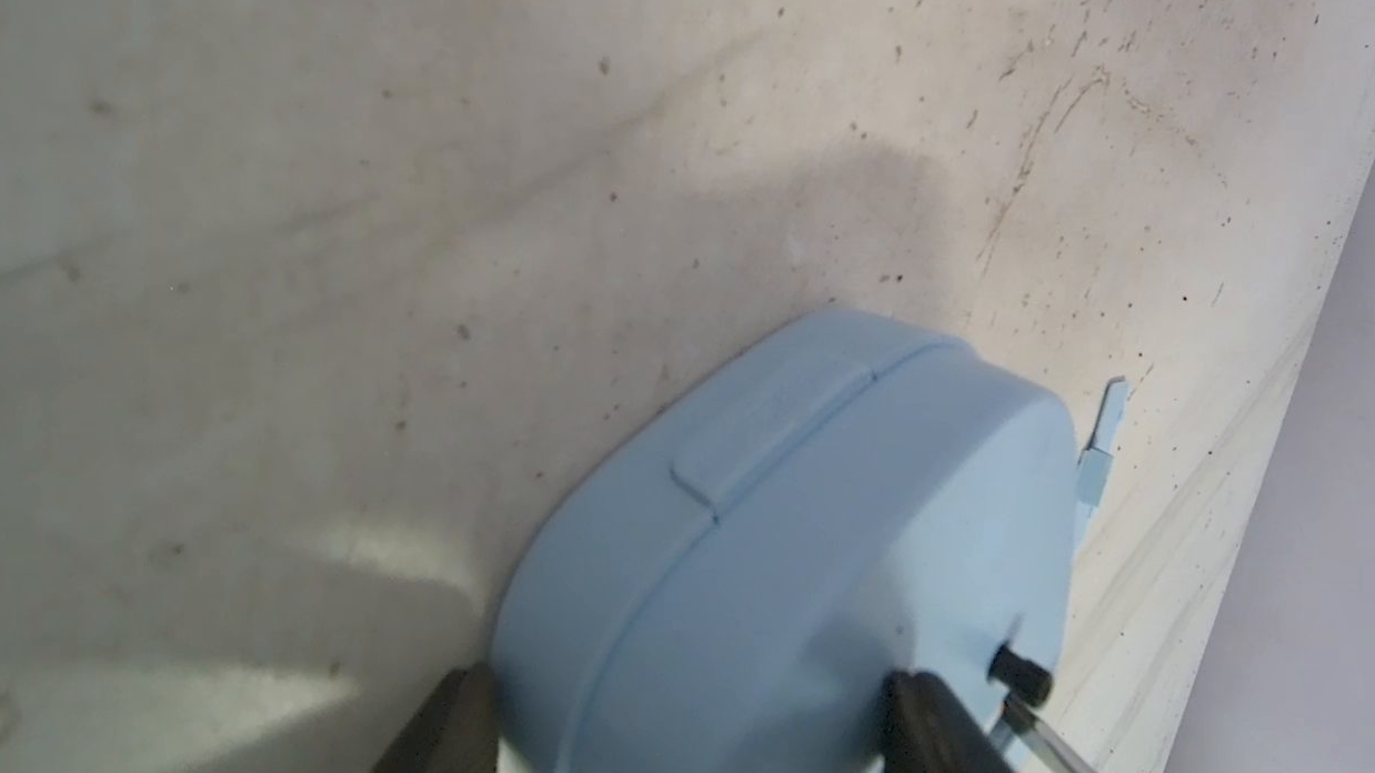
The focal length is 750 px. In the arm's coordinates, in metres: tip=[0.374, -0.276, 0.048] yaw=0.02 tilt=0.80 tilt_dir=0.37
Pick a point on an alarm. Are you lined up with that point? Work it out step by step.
Alarm: pixel (805, 580)
Going straight down, the gripper lands at: (700, 715)
Offset right in the image ≈ 0.002 m
Offset up in the image ≈ 0.023 m
Image right, in the arm's axes = (cos(yaw), sin(yaw)) = (cos(0.02), sin(0.02)) = (1.000, 0.020)
Image up, in the arm's axes = (-sin(yaw), cos(yaw)) = (-0.020, 1.000)
Move = offset right × image right + offset up × image up = 0.002 × (1.000, 0.020) + 0.023 × (-0.020, 1.000) = (0.002, 0.023) m
Goal = tip + move = (0.374, -0.276) + (0.002, 0.023) = (0.376, -0.253) m
Length of the move = √(0.002² + 0.023²) = 0.023 m
Lined up (within 0.02 m)? 0.023 ≥ 0.02, so no
